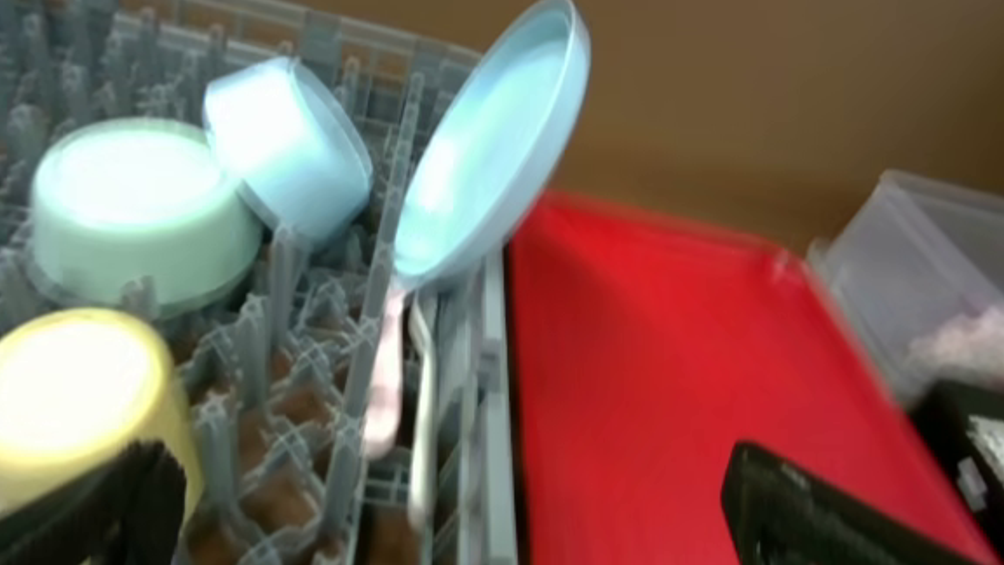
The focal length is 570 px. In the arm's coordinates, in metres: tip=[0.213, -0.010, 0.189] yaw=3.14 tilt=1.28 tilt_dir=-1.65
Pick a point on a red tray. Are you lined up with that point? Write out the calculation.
Red tray: at (687, 354)
Where the gripper would land, going straight down: below the picture
Error right in the picture ≈ 0.233 m
Error up in the picture ≈ 0.221 m
Picture right, in the arm's axes = (cos(yaw), sin(yaw)) = (cos(3.14), sin(3.14)) = (-1.000, 0.002)
Picture up, in the arm's axes = (-sin(yaw), cos(yaw)) = (-0.002, -1.000)
Move = error right · picture right + error up · picture up = 0.233 · (-1.000, 0.002) + 0.221 · (-0.002, -1.000) = (-0.233, -0.221) m
Goal = tip + move = (0.213, -0.010) + (-0.233, -0.221) = (-0.020, -0.231) m
Length of the move = √((-0.233)² + (-0.221)²) = 0.321 m
Lined up (within 0.02 m)? 0.321 ≥ 0.02, so no
